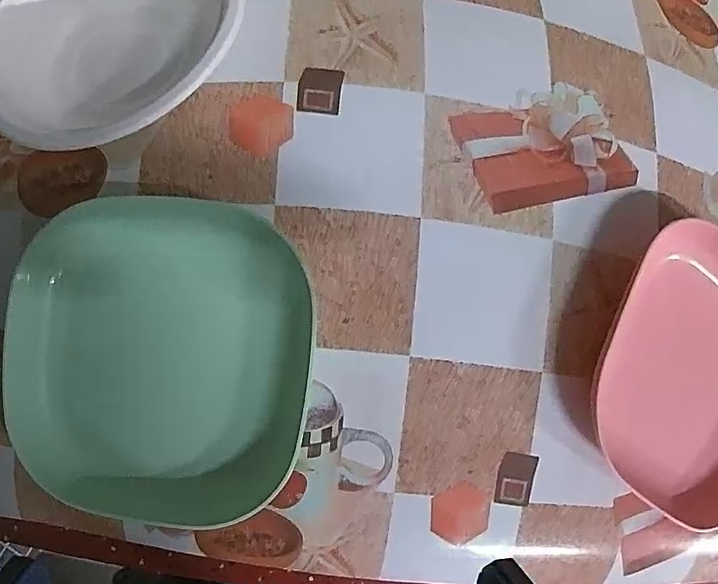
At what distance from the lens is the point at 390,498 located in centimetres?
22.3

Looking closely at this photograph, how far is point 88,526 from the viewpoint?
21.3 centimetres

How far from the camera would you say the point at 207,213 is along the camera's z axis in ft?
0.69

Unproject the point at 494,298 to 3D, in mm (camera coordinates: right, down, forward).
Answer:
(62, 1, 231)

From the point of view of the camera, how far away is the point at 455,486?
225mm

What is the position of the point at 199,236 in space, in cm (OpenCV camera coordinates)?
(-6.8, -2.6, 21.7)

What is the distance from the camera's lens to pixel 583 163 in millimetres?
238

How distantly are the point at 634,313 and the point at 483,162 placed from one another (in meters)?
0.10

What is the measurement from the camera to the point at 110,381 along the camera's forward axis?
21.7cm

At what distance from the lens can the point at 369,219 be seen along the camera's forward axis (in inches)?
9.03

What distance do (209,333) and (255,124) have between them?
0.10 metres

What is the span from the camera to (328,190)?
229 mm

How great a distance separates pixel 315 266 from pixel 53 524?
0.19 meters

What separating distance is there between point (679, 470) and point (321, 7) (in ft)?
0.98

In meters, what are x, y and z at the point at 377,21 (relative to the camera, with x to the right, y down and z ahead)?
(0.015, -0.137, 0.234)

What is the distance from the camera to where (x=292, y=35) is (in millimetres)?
231

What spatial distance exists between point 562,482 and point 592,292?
93 millimetres

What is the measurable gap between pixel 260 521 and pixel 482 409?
116 millimetres
